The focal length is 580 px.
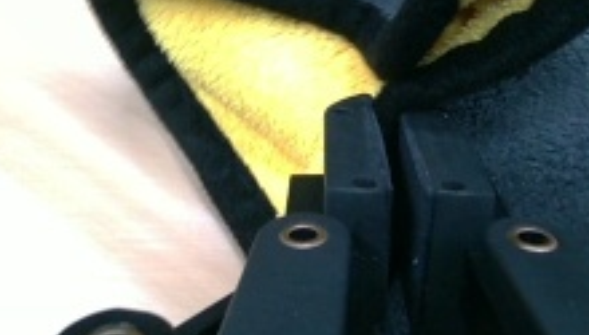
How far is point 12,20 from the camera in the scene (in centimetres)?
15.7

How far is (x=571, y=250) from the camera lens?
6.6 cm

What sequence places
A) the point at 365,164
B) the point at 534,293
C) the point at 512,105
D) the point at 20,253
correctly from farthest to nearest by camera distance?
the point at 20,253, the point at 512,105, the point at 365,164, the point at 534,293

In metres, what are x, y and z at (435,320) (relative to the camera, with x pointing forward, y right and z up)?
(0.079, 0.019, -0.021)

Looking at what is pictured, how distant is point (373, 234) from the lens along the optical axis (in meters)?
0.08

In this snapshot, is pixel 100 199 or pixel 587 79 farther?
pixel 100 199

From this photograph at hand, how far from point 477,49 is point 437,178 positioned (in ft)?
0.09

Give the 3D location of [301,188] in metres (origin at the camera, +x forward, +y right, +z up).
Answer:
(0.088, 0.001, -0.003)

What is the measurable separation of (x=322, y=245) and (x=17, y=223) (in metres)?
0.09

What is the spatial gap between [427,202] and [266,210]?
3.7cm

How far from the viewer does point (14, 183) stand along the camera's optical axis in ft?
0.44

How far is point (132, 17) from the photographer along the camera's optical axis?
0.12 metres

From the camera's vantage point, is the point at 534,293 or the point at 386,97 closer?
the point at 534,293

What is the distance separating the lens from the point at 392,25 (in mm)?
91

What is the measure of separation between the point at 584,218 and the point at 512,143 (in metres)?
0.02

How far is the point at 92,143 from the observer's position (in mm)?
138

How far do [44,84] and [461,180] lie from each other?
0.11 m

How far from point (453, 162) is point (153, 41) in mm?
71

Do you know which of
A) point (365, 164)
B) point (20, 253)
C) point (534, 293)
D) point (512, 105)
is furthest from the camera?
point (20, 253)

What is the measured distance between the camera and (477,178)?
0.251 ft

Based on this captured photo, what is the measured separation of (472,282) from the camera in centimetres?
7.4

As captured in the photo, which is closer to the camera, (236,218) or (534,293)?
(534,293)

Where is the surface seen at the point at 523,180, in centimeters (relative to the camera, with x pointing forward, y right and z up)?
(9.5, 3.8, -0.2)
